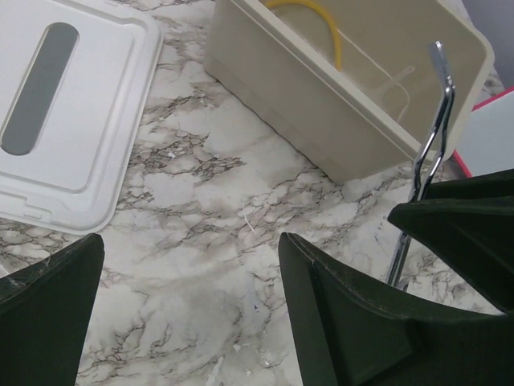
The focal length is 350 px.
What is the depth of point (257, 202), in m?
0.420
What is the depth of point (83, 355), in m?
0.323
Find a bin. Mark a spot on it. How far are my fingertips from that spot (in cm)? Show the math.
Where the fingertips would meet: pixel (192, 241), depth ≈ 14.9 cm
Bin: pixel (352, 114), depth ≈ 33.4 cm
Ahead = object depth − fingertip depth = 33.4 − 14.9 = 18.5 cm
Right of the fingertips ≈ 14.4 cm
Down from the fingertips ≈ -9.8 cm
Total distance = √(ahead² + right² + down²) = √(18.5² + 14.4² + (-9.8)²) = 25.4 cm
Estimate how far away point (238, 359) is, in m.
0.361
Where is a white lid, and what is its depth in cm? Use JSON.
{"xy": [42, 64], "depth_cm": 37.7}
